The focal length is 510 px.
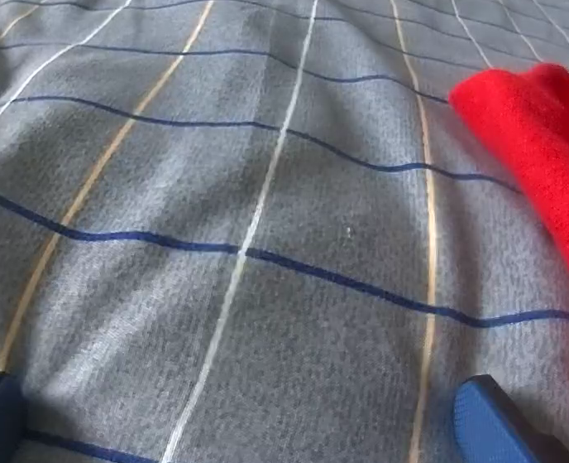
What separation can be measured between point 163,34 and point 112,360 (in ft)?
0.534

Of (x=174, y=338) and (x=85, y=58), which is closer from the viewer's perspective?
(x=174, y=338)

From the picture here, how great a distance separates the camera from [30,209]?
118 mm

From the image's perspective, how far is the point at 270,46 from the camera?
0.208m

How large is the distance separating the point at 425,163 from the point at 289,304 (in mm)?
78

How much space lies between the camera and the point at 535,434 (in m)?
0.078

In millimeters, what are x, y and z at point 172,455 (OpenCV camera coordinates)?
(-19, 39, 82)

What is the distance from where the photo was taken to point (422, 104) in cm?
19.0

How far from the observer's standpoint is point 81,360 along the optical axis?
0.091 m

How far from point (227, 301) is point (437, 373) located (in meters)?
0.047

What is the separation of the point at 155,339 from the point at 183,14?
0.595ft

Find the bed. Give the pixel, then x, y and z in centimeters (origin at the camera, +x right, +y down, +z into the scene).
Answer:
[161, 184], at (-3.2, -1.3, 13.2)

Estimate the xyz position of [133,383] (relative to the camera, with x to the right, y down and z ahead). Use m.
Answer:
(-0.028, 0.029, 0.090)

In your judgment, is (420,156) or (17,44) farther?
(17,44)

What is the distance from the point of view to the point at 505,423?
8.0 centimetres

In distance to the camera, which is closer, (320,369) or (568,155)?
(320,369)

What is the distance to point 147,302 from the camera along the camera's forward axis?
10.3cm

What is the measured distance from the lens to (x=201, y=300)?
106 millimetres
